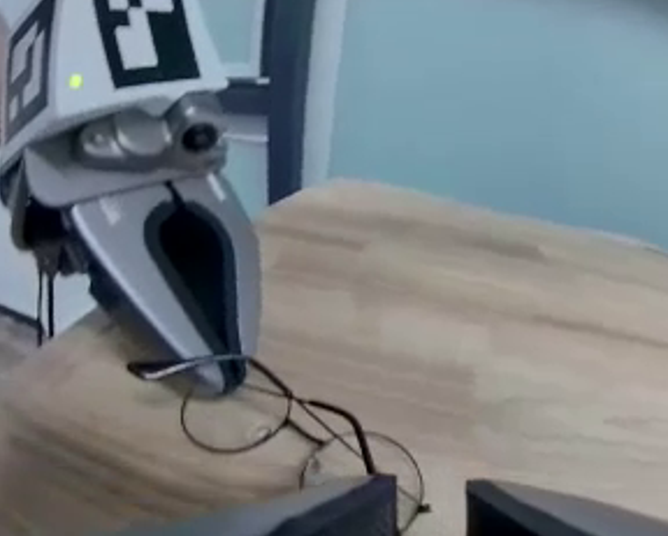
(1) Of the surface at (506, 205) and the surface at (657, 381), which is a longer way from the camera?
Solution: the surface at (506, 205)
(2) Could you tell me how far apart the surface at (467, 35) and the surface at (455, 70) really are?
Solution: 10.1 cm
(3) How far from the camera would you say the surface at (467, 35) is?
Solution: 82.7 cm
(4) I want to know how far the surface at (555, 84) is from the camera.
Solution: 78.9 cm
(5) How far does the camera sit from the surface at (629, 502)?
Solution: 11.1 cm
(6) Tell me if the surface at (455, 70) is nearer to the camera than 64 cm. (Y/N)
Solution: N
(7) Estimate, in the real 3D scene, the distance from the surface at (376, 411) to the surface at (657, 381).
Solution: 22.5 cm
